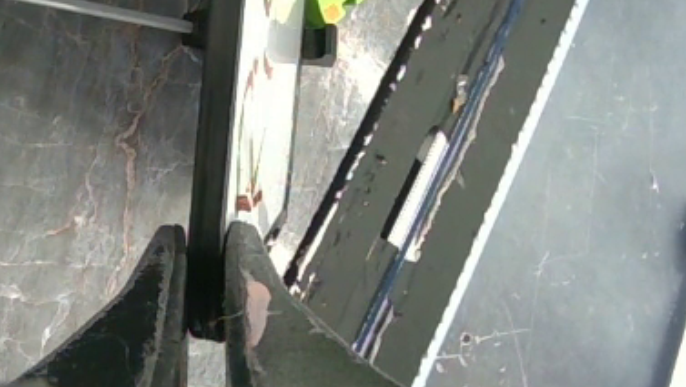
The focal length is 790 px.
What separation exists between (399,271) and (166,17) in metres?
0.20

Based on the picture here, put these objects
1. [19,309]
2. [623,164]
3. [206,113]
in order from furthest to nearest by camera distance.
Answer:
[623,164], [19,309], [206,113]

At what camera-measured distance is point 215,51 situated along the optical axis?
0.401 ft

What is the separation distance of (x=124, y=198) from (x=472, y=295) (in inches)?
9.95

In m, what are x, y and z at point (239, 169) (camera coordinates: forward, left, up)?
(0.140, 0.019, 0.004)

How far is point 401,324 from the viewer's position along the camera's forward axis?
0.43 metres

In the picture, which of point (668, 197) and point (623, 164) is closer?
point (623, 164)

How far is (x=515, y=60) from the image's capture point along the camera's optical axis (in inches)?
19.26

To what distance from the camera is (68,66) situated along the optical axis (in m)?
0.27

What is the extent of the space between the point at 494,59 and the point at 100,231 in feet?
0.88

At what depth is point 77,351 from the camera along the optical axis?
0.09 meters

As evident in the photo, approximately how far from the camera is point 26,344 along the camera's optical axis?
0.27 meters

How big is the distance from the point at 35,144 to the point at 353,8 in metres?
0.18

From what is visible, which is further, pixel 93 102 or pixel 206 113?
pixel 93 102

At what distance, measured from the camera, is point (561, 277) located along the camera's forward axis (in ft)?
1.85

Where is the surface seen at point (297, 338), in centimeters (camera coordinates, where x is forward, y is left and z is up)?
(9.2, 0.6, -1.7)

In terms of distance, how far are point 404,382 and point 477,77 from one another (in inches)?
6.91

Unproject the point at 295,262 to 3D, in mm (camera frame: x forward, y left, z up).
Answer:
(375, 23, -32)

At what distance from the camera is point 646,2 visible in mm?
614

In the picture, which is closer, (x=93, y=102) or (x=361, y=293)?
(x=93, y=102)

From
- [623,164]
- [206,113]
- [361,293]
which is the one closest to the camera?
[206,113]

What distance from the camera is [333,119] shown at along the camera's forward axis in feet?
1.25

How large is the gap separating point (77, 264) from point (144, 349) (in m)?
0.21
